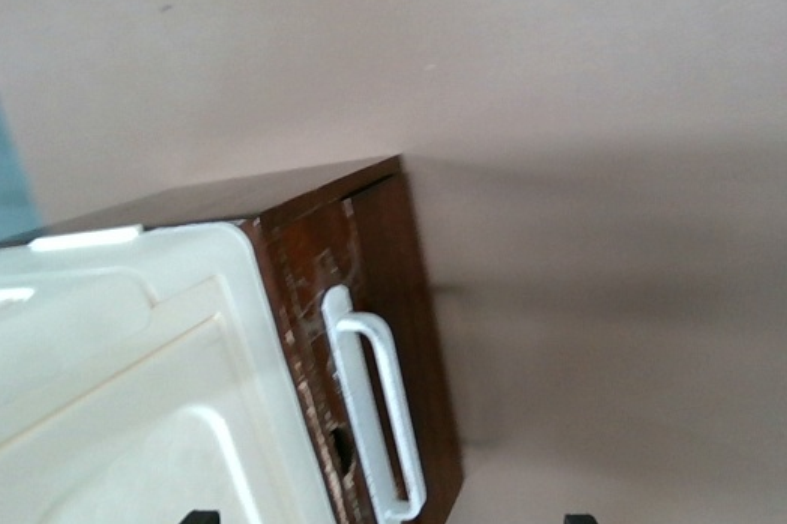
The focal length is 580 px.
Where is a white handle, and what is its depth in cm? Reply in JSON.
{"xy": [344, 322], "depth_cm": 39.2}
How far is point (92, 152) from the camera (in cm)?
62.8
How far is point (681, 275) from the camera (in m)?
0.46
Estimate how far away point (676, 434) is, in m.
0.53
